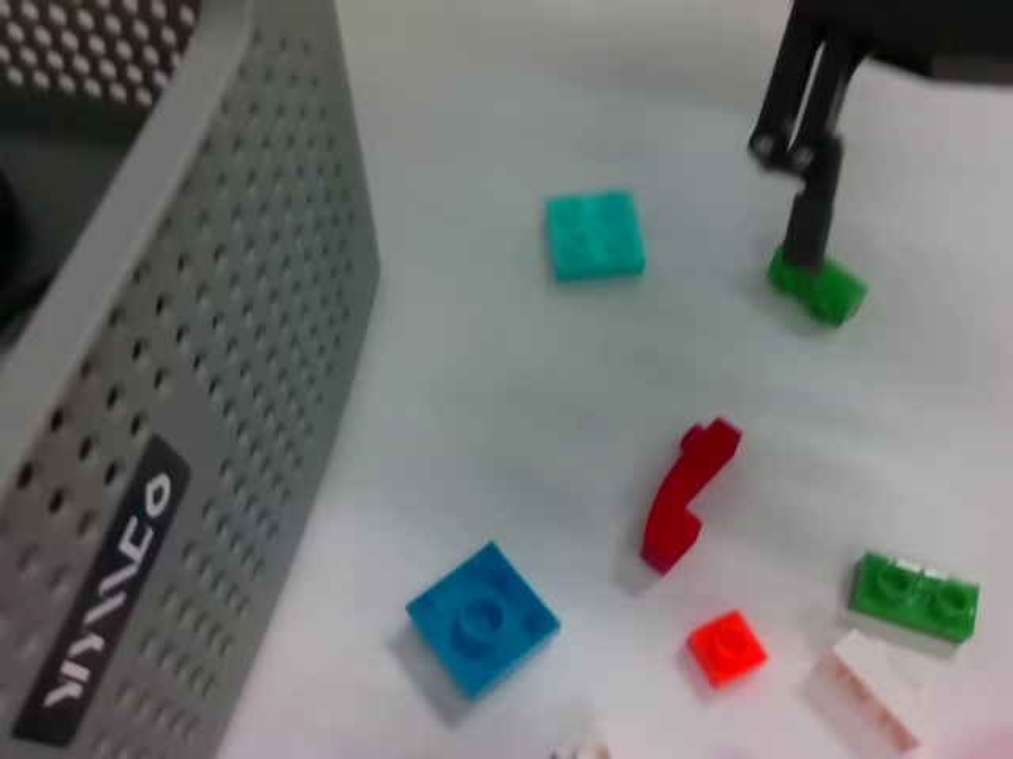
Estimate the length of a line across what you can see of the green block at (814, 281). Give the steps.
True size ≈ 1.9 cm
Edges: (799, 304), (831, 259)
Size in pixels = sqrt((831 - 799)^2 + (304 - 259)^2) = 55 px
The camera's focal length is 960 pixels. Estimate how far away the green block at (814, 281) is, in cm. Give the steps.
Distance = focal length * true size / size in pixels = 960 * 1.9 / 55 = 33.2 cm
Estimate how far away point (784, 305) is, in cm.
32.9
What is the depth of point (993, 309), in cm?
32.6
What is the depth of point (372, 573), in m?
0.286
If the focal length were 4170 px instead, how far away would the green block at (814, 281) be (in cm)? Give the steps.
Distance = focal length * true size / size in pixels = 4170 * 1.9 / 55 = 144.1 cm
